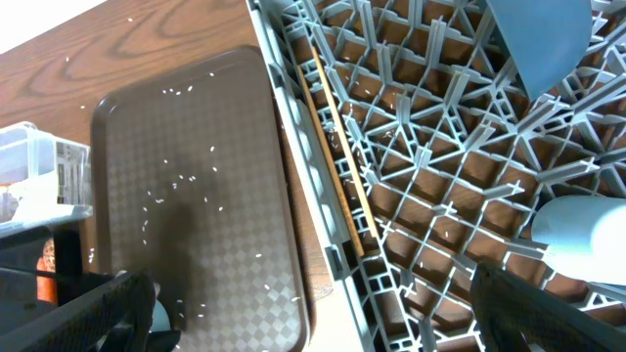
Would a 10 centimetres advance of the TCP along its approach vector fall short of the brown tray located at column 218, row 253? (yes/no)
Yes
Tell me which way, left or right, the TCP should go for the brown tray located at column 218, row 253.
left
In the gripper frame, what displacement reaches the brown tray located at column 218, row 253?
Left by 12.0 centimetres; down by 19.3 centimetres; forward by 25.9 centimetres
